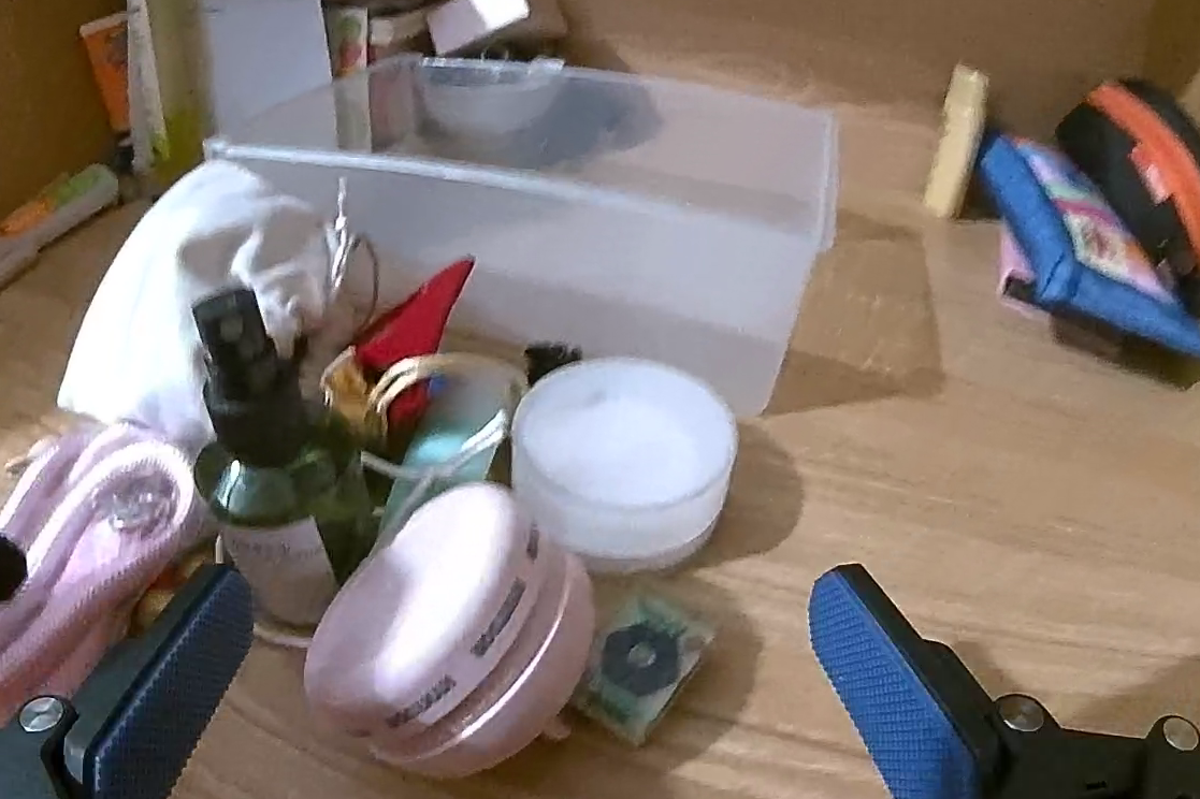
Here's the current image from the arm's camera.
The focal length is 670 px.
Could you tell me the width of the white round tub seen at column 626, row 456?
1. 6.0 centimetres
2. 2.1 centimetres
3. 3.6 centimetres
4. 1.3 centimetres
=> 1
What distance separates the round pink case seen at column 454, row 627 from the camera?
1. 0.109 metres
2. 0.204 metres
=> 1
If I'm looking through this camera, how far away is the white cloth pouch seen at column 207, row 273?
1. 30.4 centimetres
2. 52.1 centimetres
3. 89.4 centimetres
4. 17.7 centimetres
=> 4
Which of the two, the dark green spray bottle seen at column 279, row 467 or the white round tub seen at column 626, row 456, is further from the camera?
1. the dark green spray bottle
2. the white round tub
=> 2
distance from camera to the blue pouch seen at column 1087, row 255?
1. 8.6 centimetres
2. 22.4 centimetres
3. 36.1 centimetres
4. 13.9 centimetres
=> 2
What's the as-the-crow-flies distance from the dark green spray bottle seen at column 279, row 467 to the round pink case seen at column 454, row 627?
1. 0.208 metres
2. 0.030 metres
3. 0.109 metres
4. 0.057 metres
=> 4
